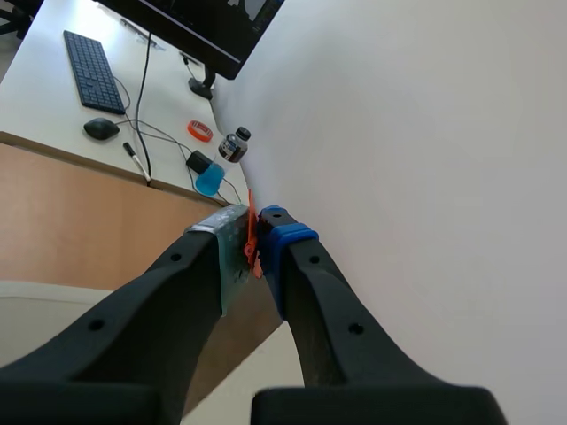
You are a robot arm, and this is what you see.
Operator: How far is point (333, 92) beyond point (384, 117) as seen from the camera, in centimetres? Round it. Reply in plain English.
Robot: Point (333, 92) is more remote from the camera than point (384, 117) by 15 cm.
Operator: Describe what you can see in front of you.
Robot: A white-topped desk against a pale wall appears tilted in the view, with a black keyboard, a black mouse, cables, part of a monitor, an orange-red ring and a few small containers on it. Below the tabletop is a brown panel. My dark gripper fingers reach in from the bottom of the image, with an orange-red object between their tips.
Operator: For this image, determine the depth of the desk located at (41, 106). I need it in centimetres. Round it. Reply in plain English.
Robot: The desk located at (41, 106) is at a depth of 82 cm.
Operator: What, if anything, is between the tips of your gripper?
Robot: A small, thin orange-red object is between my fingertips.
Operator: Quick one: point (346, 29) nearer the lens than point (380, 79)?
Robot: No
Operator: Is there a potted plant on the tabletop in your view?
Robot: No, I can't see a potted plant on the tabletop.
